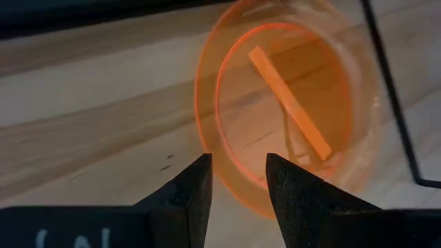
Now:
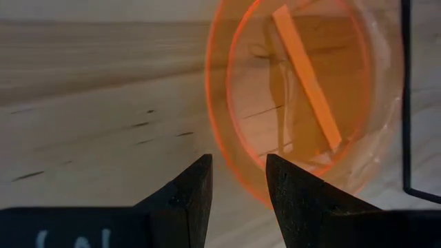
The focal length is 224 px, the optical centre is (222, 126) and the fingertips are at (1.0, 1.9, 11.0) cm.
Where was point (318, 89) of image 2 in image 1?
[302, 111]
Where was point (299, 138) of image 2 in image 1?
[293, 157]
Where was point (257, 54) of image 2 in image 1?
[244, 93]
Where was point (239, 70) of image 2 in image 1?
[231, 111]
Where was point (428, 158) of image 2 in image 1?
[433, 148]
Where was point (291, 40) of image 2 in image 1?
[270, 75]
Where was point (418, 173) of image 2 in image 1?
[426, 163]
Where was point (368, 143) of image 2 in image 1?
[356, 150]
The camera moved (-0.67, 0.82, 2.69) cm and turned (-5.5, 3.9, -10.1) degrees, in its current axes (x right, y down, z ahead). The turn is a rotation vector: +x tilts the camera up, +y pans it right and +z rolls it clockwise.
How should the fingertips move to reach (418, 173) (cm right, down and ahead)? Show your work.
In image 1: (426, 163)
Lens distortion: small
Without the rotation = (426, 163) rotated by (5.5, -3.9, 10.1) degrees = (390, 171)
Shift in x = 390 − 418 = -28 px
Pixels from centre = 390 − 222 = 168 px
Depth = (focal length × move right − pixels from centre × move ahead) ÷ shift = (224 × (-0.67) − 168 × 2.69) ÷ (-28) = (-150.08 − 451.92) ÷ (-28) = -602 ÷ (-28) = 21.5 cm
Right of the camera ≈ 19.1 cm
Down from the camera ≈ 4.6 cm
Offset = (right, down, depth) − fingertips = (19.1, 4.6, 21.5) − (1.0, 1.9, 11.0) = (18.1, 2.7, 10.5) cm
Is that point where the fingertips would close? no
